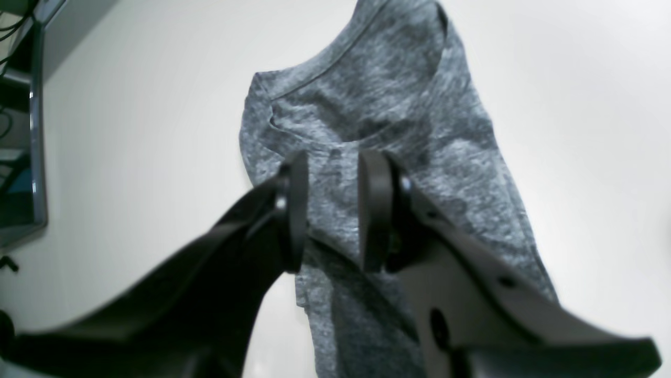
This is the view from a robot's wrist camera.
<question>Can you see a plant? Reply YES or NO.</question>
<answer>NO.</answer>
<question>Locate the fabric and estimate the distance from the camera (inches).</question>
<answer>(332, 214), 7.8 inches</answer>
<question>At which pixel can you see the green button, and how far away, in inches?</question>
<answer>Not in view.</answer>
